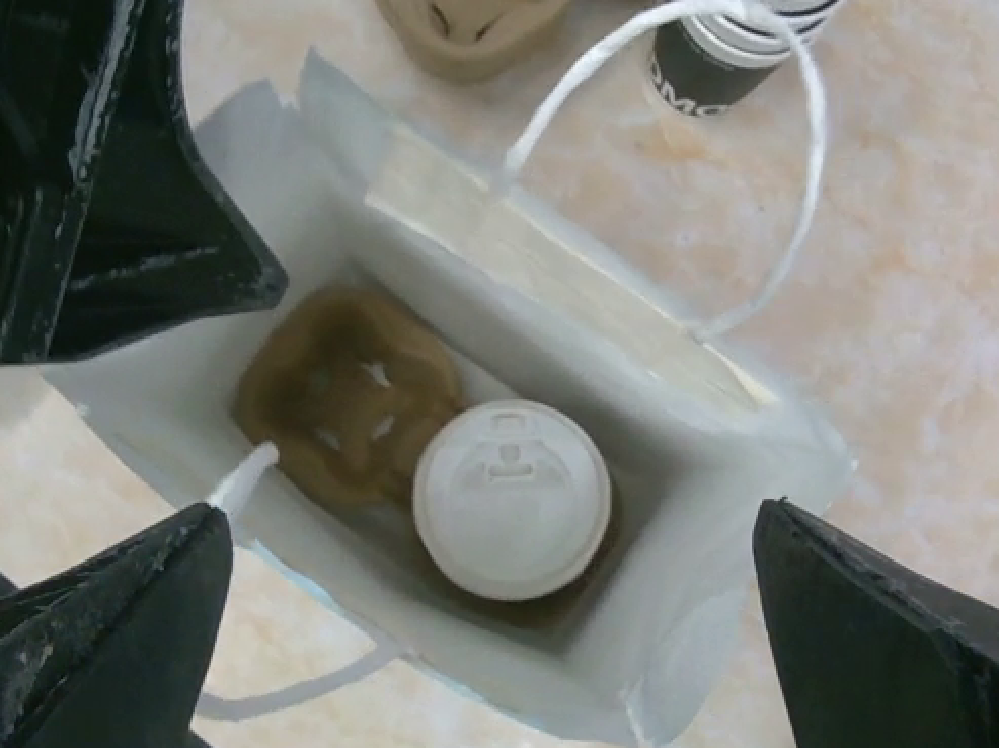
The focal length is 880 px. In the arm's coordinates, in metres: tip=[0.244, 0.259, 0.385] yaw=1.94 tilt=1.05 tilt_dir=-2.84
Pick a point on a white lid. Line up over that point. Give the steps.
White lid: pixel (511, 485)
Spot straight below the gripper: (437, 534)
Gap right in the picture ≈ 0.033 m
Gap up in the picture ≈ 0.021 m
Picture right, in the arm's axes = (cos(yaw), sin(yaw)) = (cos(1.94), sin(1.94)) = (-0.361, 0.933)
Picture up, in the arm's axes = (-sin(yaw), cos(yaw)) = (-0.933, -0.361)
Move = gap right × picture right + gap up × picture up = 0.033 × (-0.361, 0.933) + 0.021 × (-0.933, -0.361) = (-0.032, 0.023) m
Goal = tip + move = (0.244, 0.259) + (-0.032, 0.023) = (0.212, 0.282) m
Length of the move = √((-0.032)² + 0.023²) = 0.039 m
Lined up before the move (within 0.02 m)? 0.039 ≥ 0.02, so no
